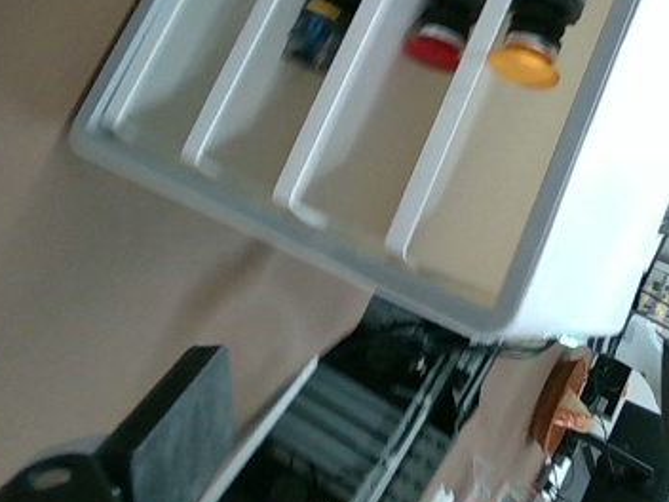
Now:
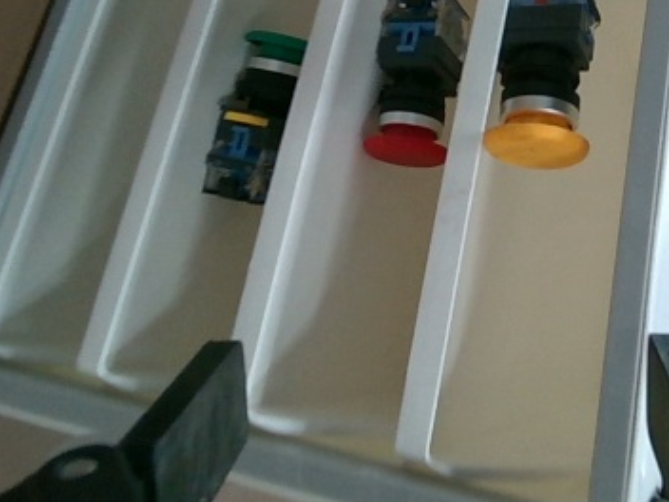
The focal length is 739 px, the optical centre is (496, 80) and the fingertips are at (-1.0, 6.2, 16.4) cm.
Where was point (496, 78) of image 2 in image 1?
[506, 17]
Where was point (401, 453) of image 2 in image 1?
[388, 248]
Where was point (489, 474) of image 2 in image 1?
[440, 275]
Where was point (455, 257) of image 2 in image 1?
[449, 133]
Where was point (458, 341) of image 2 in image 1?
[440, 192]
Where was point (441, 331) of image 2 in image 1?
[429, 179]
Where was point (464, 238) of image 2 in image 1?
[458, 122]
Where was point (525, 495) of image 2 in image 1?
[460, 293]
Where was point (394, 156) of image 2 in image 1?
[425, 57]
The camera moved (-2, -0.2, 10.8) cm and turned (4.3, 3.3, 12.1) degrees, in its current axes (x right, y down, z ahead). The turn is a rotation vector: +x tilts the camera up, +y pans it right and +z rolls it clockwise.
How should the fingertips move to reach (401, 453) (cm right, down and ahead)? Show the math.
In image 1: (388, 248)
Lens distortion: small
With the camera's turn undone = (388, 248) rotated by (-4.3, -3.3, -12.1) degrees = (387, 333)
Parallax in y = 333 - 453 = -120 px
Pixels from centre = 333 - 80 = 253 px
Depth = (focal length * move down - pixels from centre * move ahead) / parallax = (739 * (-0.2) - 253 * 10.8) / (-120) = (-147.8 - 2732.4) / (-120) = -2880.2 / (-120) = 24.0 cm
Right of the camera = (x - centre x) * depth / focal length = (401 - 496) * 24.0 / 739 = -3.1 cm
Down from the camera = (y - centre y) * depth / focal length = (453 - 80) * 24.0 / 739 = 12.1 cm
Offset = (right, down, depth) - fingertips = (-3.1, 12.1, 24.0) - (-1.0, 6.2, 16.4) = (-2.1, 5.9, 7.6) cm
Would the fingertips close on that exact spot? no
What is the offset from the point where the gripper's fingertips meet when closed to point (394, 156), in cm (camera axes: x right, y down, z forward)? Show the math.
In image 1: (425, 57)
Lens distortion: small, but there's too little parallax to triangulate reliably
Depth ~ 31.7 cm
Right of the camera = (x - centre x) * depth / focal length = (394 - 496) * 31.7 / 739 = -4.4 cm
Down from the camera = (y - centre y) * depth / focal length = (156 - 80) * 31.7 / 739 = 3.3 cm
Offset = (right, down, depth) - fingertips = (-4.4, 3.3, 31.7) - (-1.0, 6.2, 16.4) = (-3.4, -2.9, 15.3) cm
Would the fingertips close on that exact spot? no
